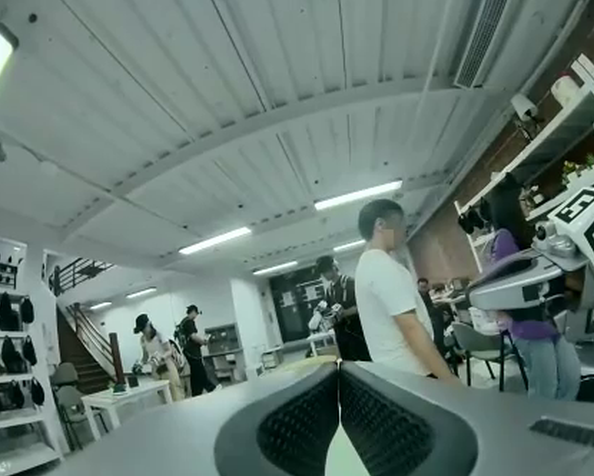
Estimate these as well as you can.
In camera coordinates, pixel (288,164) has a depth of 2.57 meters.
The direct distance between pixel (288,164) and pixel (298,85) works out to 1.02 meters.
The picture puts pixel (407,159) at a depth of 2.78 meters.
